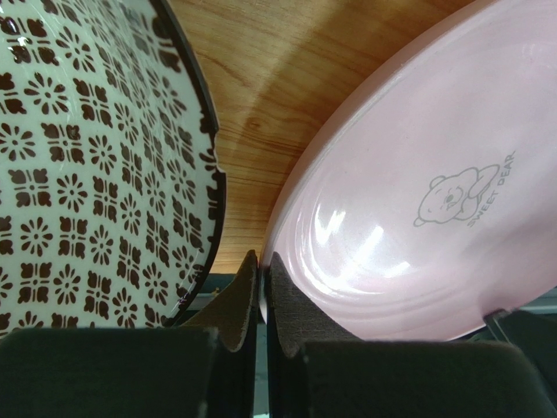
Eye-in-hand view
From the viewpoint of the camera, is the pink plate at 447,174 to the right or left of the dark-patterned bowl at 37,174?

Right.

Is the gripper's fingertip position short of the pink plate at 447,174 after moving 0.9 in forward?

Yes.

